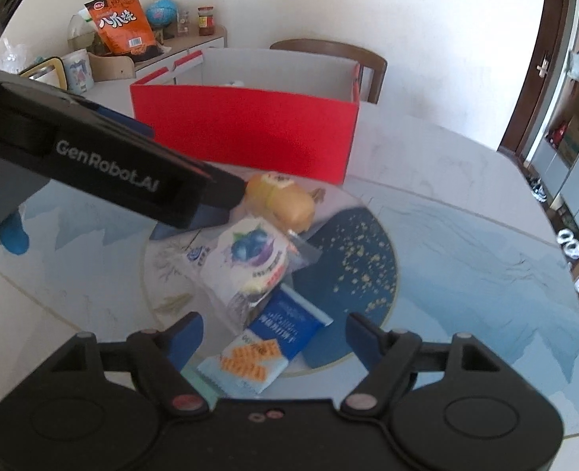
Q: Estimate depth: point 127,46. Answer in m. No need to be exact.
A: The depth is 0.63 m.
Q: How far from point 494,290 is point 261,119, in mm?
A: About 315 mm apart.
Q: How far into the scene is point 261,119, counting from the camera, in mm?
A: 302 mm or so.
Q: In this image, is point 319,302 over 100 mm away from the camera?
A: yes
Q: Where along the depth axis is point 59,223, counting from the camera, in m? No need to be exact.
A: Roughly 0.27 m from the viewpoint.
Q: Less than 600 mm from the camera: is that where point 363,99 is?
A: no
